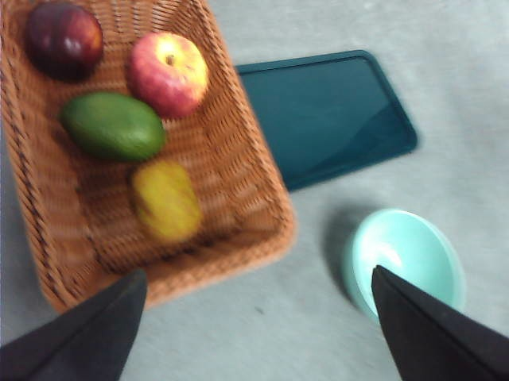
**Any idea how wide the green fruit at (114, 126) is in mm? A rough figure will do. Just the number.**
56

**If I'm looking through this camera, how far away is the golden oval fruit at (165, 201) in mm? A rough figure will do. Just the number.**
290

